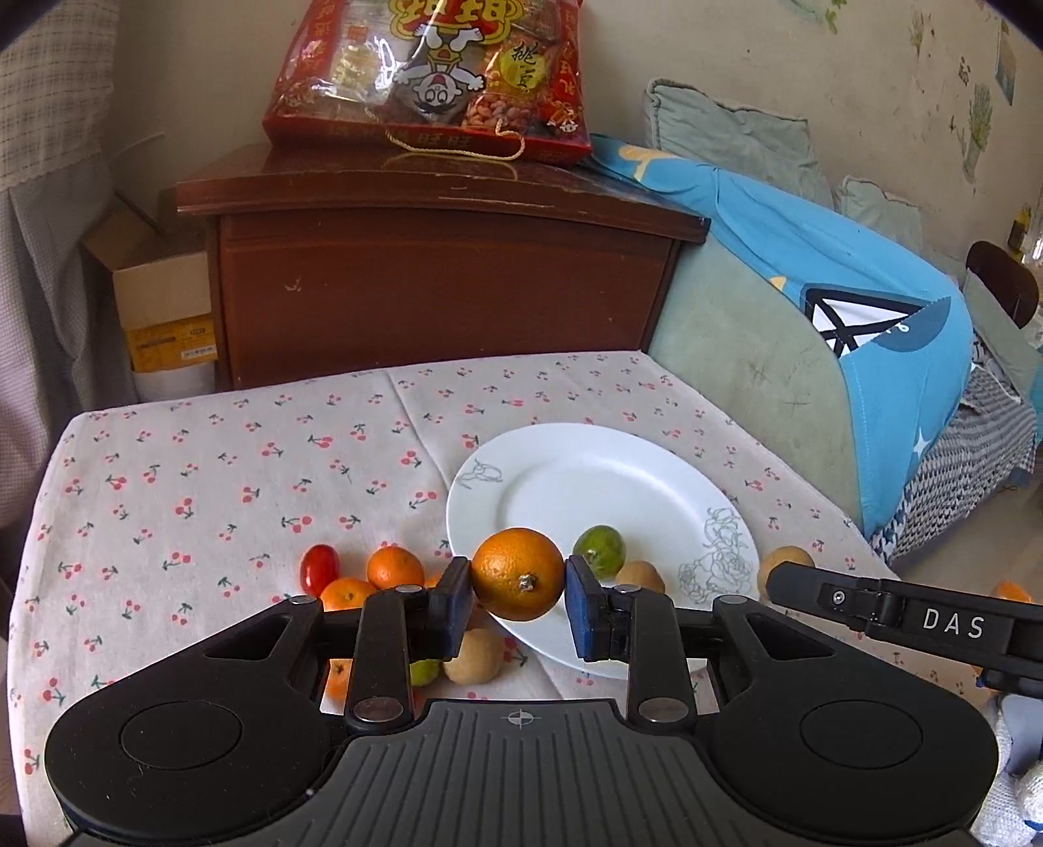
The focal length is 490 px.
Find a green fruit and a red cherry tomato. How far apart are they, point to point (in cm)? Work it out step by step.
Green fruit: at (599, 545), depth ≈ 25.6 cm
Red cherry tomato: at (320, 565), depth ≈ 22.7 cm
Offset in the image plane ≈ 14.3 cm
Depth offset = 25.6 - 22.7 = 2.9 cm
Straight-line distance = sqrt(offset in the image plane^2 + depth offset^2) = sqrt(14.3^2 + 2.9^2) = 14.6 cm
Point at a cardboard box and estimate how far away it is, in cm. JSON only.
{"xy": [161, 275], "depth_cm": 37.9}
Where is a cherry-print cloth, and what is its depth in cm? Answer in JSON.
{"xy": [175, 518], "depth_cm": 23.8}
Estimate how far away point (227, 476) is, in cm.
27.4
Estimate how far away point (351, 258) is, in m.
0.351
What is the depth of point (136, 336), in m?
0.409
